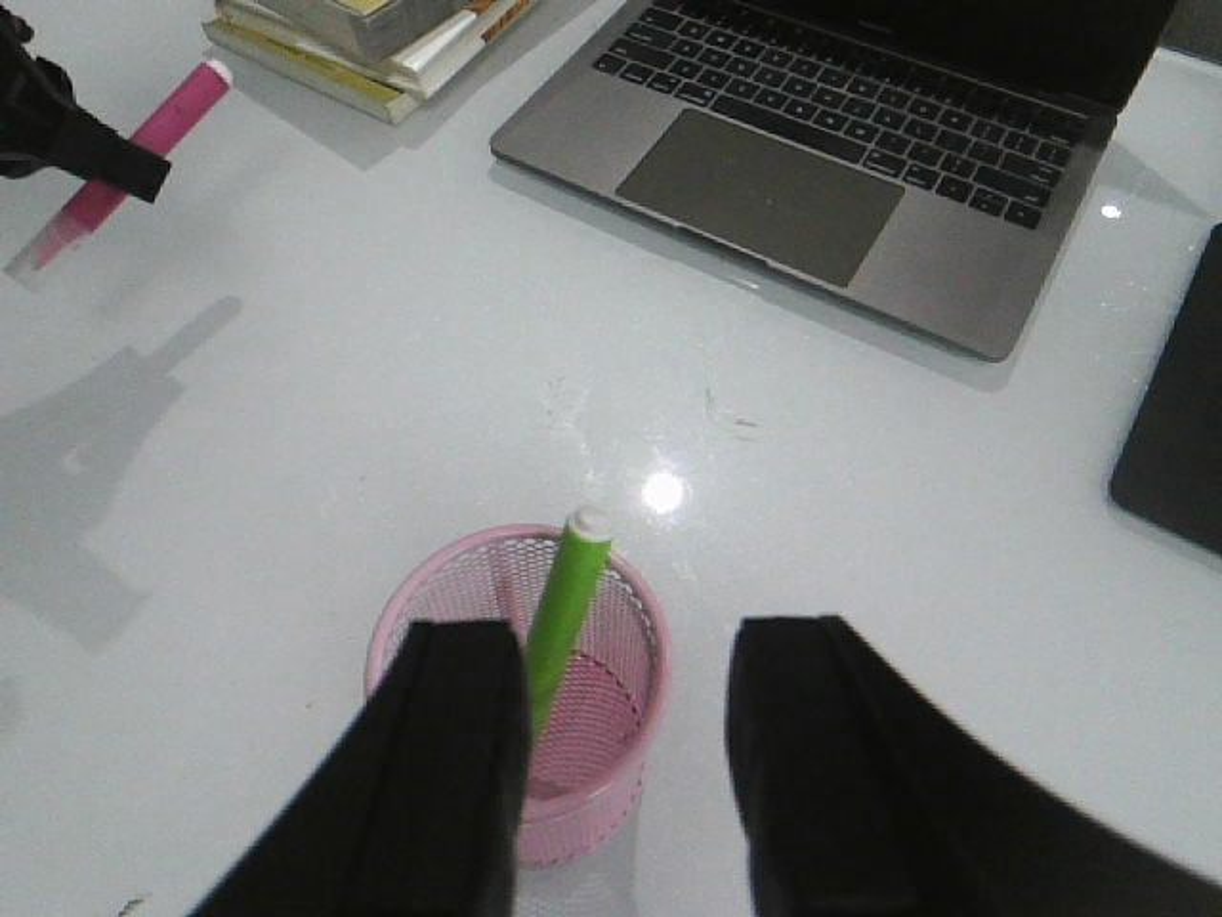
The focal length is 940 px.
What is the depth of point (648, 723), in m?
0.265
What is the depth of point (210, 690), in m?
0.373
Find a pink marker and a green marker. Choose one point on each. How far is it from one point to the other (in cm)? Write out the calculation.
Pink marker: at (210, 81), depth ≈ 41.4 cm
Green marker: at (583, 553), depth ≈ 27.9 cm
Offset across the image ≈ 25.2 cm
Depth offset = 41.4 − 27.9 = 13.5 cm
Straight-line distance = √(offset across the image² + depth offset²) = √(25.2² + 13.5²) = 28.6 cm
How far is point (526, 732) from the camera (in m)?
0.106
